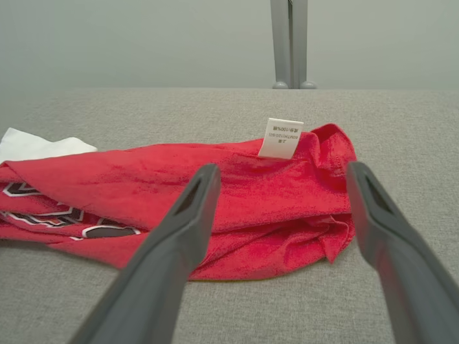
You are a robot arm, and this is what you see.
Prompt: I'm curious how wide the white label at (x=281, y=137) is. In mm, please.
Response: Approximately 25mm

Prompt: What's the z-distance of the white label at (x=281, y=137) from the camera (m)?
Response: Approximately 0.223m

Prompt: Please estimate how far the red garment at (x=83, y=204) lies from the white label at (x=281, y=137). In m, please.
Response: Approximately 0.153m

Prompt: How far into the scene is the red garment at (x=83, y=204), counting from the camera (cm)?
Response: Approximately 23.2cm

